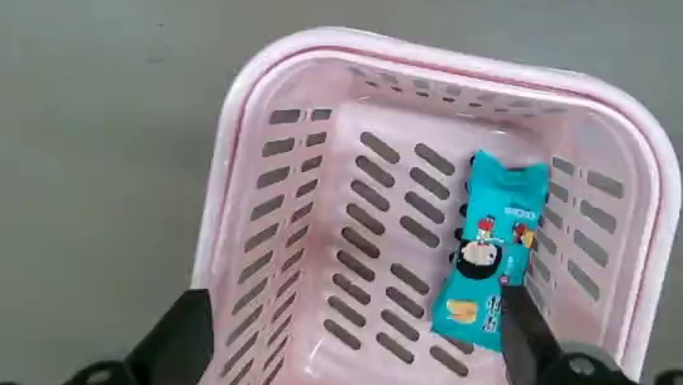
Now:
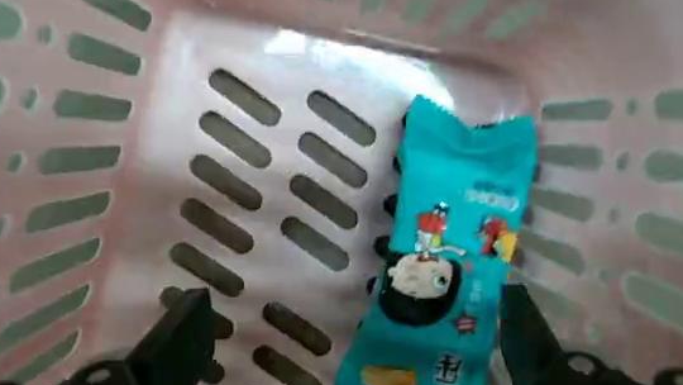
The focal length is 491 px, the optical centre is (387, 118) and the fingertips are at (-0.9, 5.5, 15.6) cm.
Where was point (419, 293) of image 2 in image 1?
[478, 262]
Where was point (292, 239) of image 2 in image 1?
[406, 228]
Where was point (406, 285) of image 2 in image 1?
[471, 258]
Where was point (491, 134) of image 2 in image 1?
[522, 175]
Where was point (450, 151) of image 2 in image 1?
[498, 183]
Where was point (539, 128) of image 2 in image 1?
[550, 169]
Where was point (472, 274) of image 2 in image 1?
[508, 253]
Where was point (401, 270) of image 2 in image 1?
[468, 249]
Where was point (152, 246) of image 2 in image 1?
[332, 228]
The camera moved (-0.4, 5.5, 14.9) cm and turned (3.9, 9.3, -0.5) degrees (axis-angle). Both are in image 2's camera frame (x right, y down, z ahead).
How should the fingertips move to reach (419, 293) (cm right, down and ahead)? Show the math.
Same point in image 1: (478, 262)
Lens distortion: small, but the parallax is too slight for a reliable depth
Depth: about 17.5 cm
Right of the camera = (x - centre x) * depth / focal length = (419 - 387) * 17.5 / 491 = 1.1 cm
Down from the camera = (y - centre y) * depth / focal length = (293 - 118) * 17.5 / 491 = 6.2 cm
Offset = (right, down, depth) - fingertips = (1.1, 6.2, 17.5) - (-0.9, 5.5, 15.6) = (2.0, 0.7, 1.9) cm
Between the fingers? no
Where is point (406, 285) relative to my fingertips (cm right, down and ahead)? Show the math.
Same point in image 1: (471, 258)
Lens distortion: small, but the parallax is too slight for a reliable depth
Depth: about 17.5 cm
Right of the camera = (x - centre x) * depth / focal length = (406 - 387) * 17.5 / 491 = 0.7 cm
Down from the camera = (y - centre y) * depth / focal length = (285 - 118) * 17.5 / 491 = 6.0 cm
Offset = (right, down, depth) - fingertips = (0.7, 6.0, 17.5) - (-0.9, 5.5, 15.6) = (1.6, 0.5, 1.9) cm
Between the fingers? no
